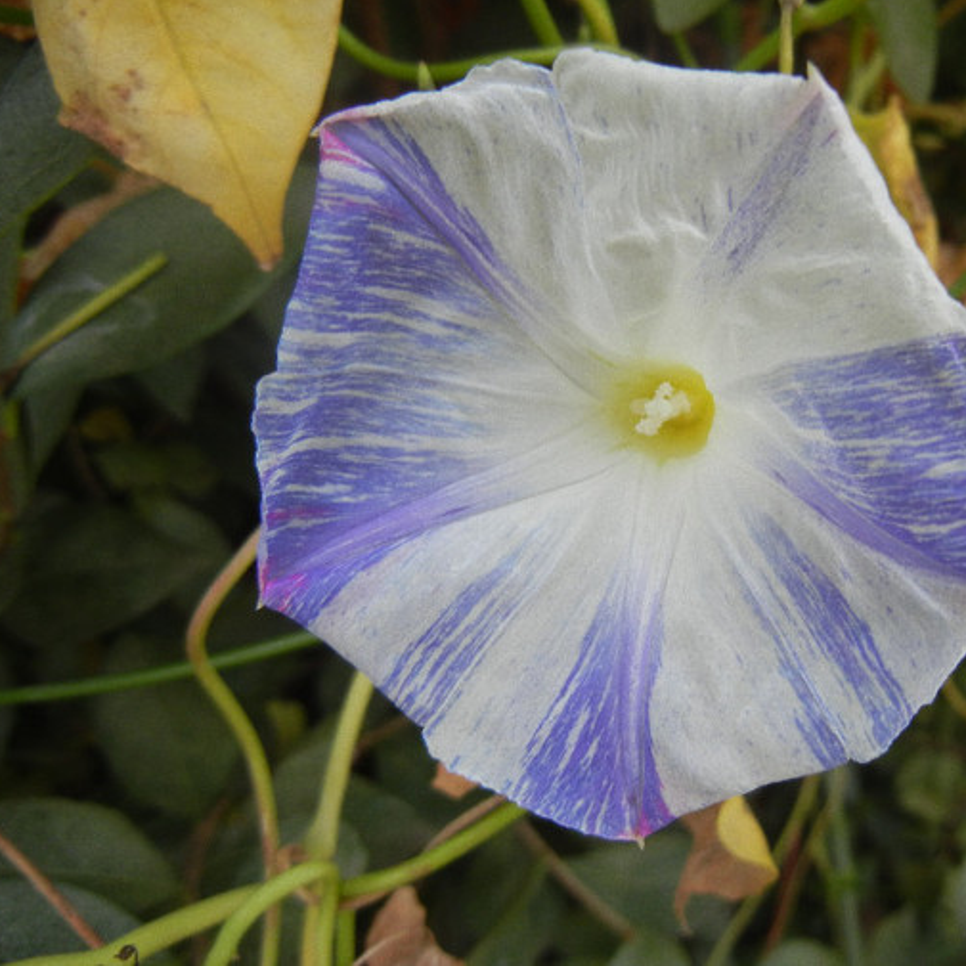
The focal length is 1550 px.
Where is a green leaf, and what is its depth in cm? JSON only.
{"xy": [150, 305], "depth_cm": 17.4}
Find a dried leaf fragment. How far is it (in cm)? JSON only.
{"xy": [725, 856], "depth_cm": 17.0}
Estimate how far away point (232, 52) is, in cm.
14.1
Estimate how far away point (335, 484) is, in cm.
13.6
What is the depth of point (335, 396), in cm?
13.4
